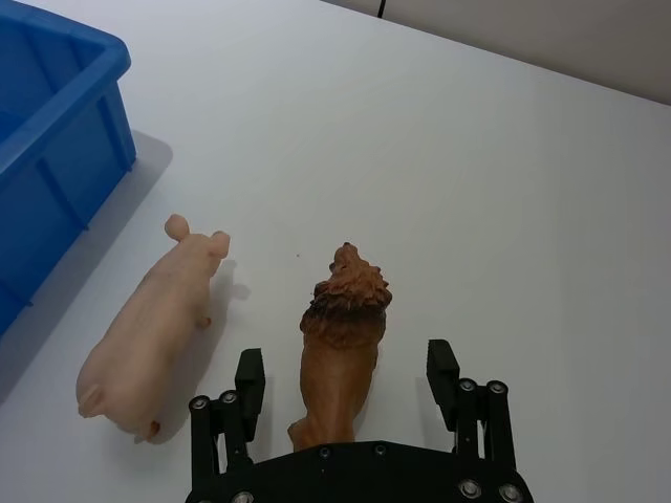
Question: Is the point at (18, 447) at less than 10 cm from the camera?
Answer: no

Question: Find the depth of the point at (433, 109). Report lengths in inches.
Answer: around 13.4 in

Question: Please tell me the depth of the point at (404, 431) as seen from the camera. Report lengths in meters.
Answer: around 0.198 m

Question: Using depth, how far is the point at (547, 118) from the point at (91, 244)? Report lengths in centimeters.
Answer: around 36.6 cm

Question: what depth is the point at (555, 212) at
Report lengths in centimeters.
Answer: around 29.6 cm

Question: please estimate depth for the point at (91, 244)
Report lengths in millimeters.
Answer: around 226 mm

